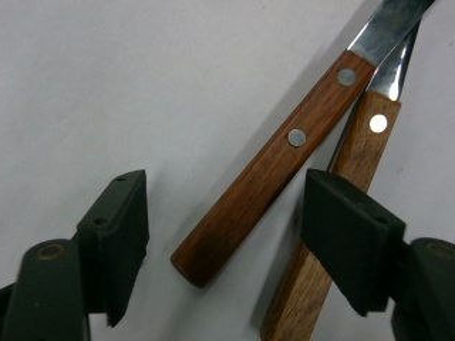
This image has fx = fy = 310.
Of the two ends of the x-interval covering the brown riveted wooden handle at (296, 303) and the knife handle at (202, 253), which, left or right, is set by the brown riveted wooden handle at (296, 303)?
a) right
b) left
a
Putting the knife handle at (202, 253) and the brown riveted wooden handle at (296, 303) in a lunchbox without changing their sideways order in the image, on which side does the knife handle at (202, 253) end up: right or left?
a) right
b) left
b
